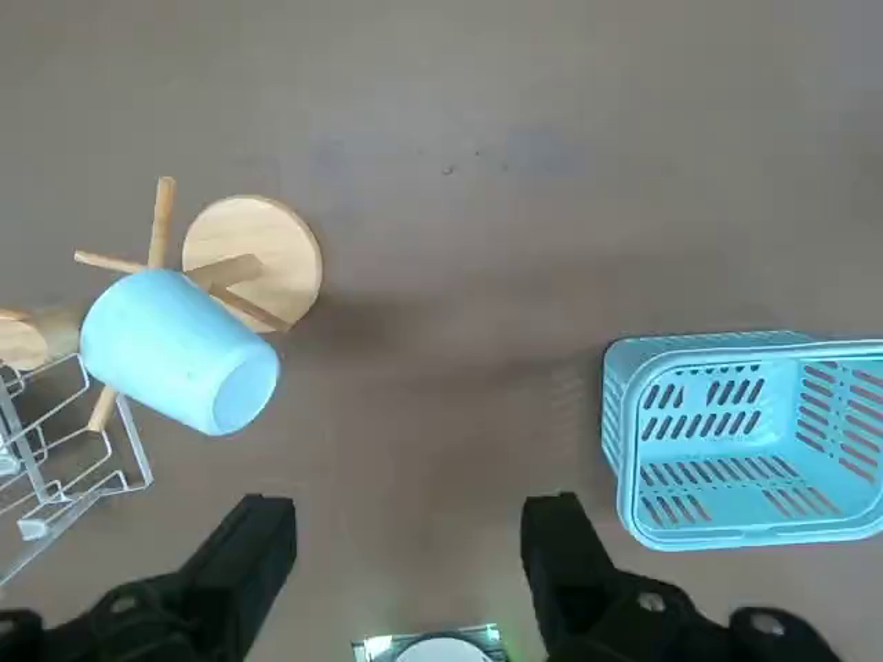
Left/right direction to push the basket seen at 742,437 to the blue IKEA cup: left.
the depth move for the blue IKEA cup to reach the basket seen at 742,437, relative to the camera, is farther
